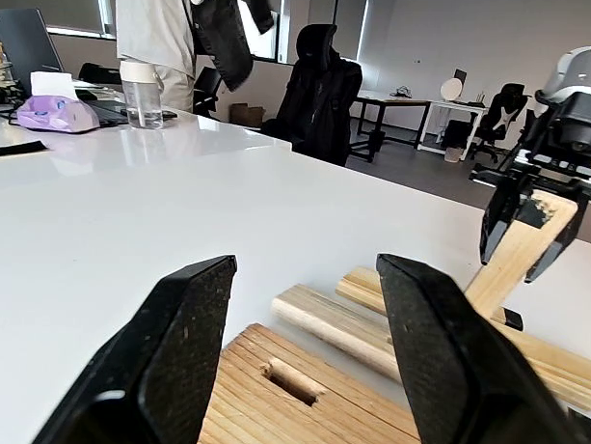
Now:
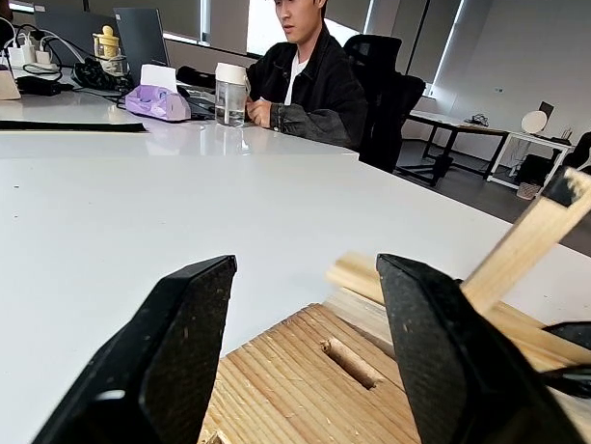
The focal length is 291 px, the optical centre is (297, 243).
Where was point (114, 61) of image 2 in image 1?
[0, 69]
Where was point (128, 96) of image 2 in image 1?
[20, 109]
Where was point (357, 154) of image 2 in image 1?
[290, 144]
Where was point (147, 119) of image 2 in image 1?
[46, 133]
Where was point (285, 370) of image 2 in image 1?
[224, 407]
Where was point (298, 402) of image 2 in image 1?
[239, 441]
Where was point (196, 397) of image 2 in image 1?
on the gripper
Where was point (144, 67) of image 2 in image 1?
[33, 75]
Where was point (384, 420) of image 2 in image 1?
[326, 435]
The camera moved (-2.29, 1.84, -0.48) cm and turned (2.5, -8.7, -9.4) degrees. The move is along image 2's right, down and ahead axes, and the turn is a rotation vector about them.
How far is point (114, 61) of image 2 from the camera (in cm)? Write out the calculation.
In image 1: (0, 69)
Lens distortion: too large to triangulate
Estimated depth ≈ 91.2 cm
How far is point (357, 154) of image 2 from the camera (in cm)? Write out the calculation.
In image 1: (290, 144)
Lens distortion: small
With the camera's turn undone = (290, 144) rotated by (-2.5, 8.7, 9.4) degrees = (349, 161)
Disparity in x = 349 - 357 = -8 px, too small to triangulate
Estimated depth ≈ 86.1 cm
